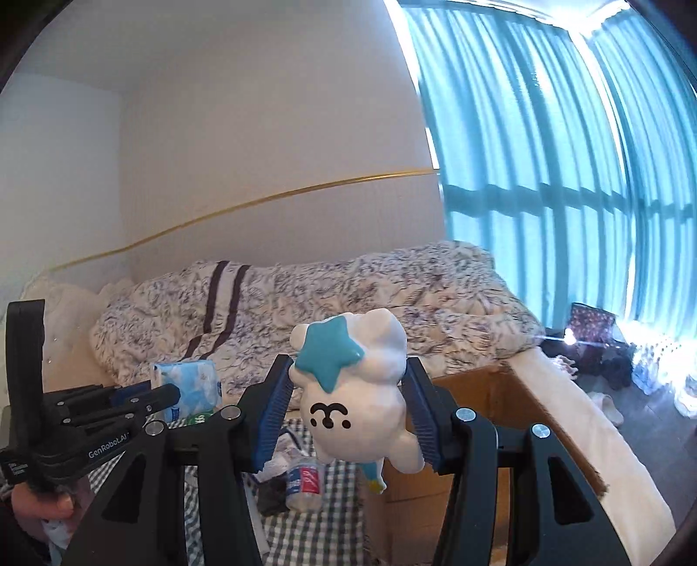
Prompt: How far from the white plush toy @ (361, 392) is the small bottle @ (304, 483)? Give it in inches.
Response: Approximately 13.9 inches.

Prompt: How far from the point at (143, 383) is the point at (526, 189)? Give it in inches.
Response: Approximately 65.2 inches.

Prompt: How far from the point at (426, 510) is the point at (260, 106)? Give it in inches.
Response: Approximately 66.1 inches.

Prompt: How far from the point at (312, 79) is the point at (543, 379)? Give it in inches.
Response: Approximately 61.8 inches.

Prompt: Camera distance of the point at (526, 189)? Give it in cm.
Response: Approximately 116.4 centimetres.

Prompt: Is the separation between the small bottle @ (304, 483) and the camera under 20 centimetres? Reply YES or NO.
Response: NO

